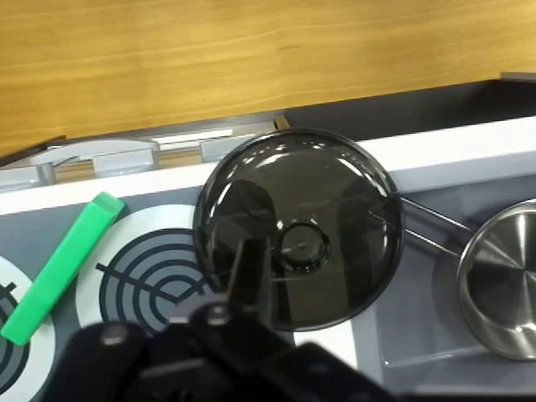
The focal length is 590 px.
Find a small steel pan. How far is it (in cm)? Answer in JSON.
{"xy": [531, 283], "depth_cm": 44.0}
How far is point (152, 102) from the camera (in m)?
0.845
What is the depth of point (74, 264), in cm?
31.3
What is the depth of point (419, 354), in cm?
45.0
